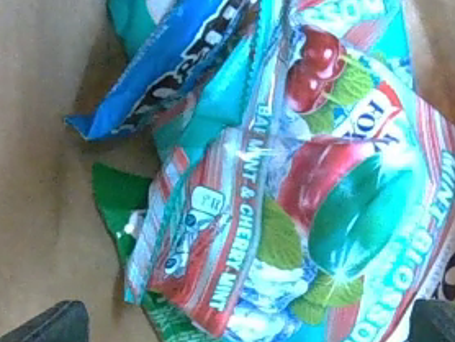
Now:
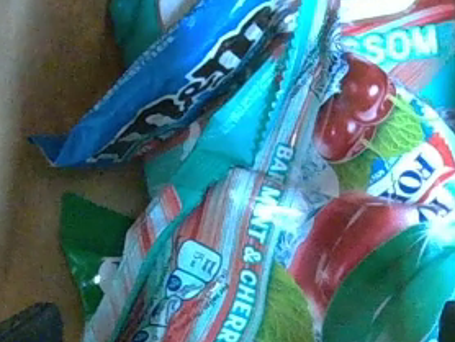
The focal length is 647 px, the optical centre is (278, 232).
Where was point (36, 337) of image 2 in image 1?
on the gripper
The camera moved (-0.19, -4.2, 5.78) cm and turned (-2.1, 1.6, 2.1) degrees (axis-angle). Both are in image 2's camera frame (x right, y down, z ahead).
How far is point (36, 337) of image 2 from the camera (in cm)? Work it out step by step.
In image 1: it moves with the camera, so can't triangulate
Depth by eye ≈ 13.1 cm
